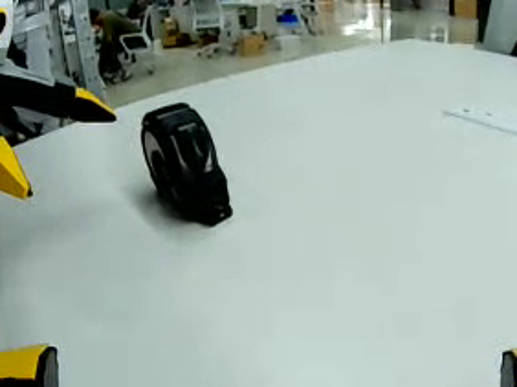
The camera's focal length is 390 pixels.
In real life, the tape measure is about 10.3 cm long.
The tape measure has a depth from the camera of 29.7 cm.
